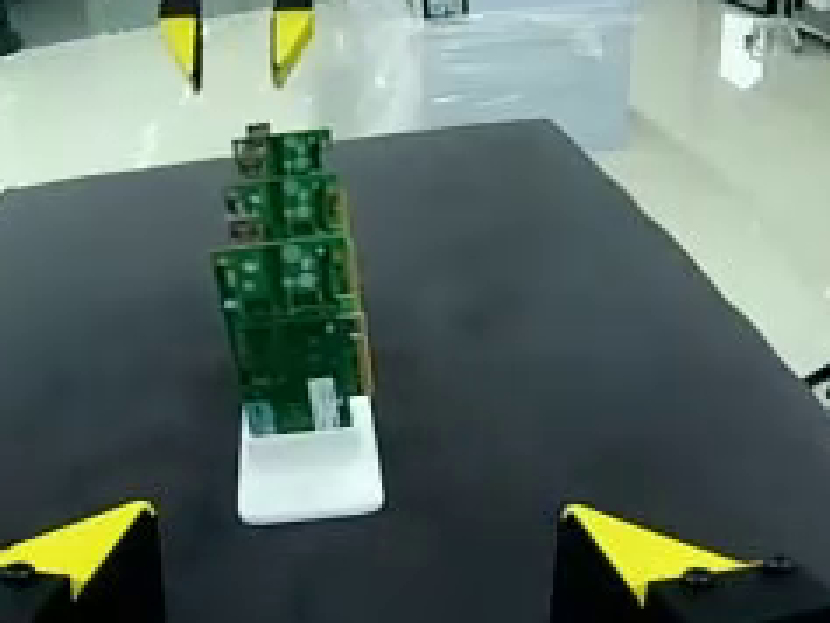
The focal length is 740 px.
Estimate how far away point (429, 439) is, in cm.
43.0
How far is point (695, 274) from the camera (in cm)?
57.2
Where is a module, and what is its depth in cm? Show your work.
Location: (288, 292)
Opposite edges: (217, 288), (356, 268)
Size in pixels = √((356 − 217)² + (288 − 268)²) = 140 px
Physical size ≈ 6.8 cm
Distance = focal length × physical size / size in pixels = 740 × 6.8 / 140 = 35.9 cm
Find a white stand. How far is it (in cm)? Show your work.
Location: (320, 474)
Opposite edges: (240, 472), (375, 453)
Size in pixels = √((375 − 240)² + (472 − 453)²) = 136 px
Physical size ≈ 7.9 cm
Distance = focal length × physical size / size in pixels = 740 × 7.9 / 136 = 43.0 cm
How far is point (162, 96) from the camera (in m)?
3.935
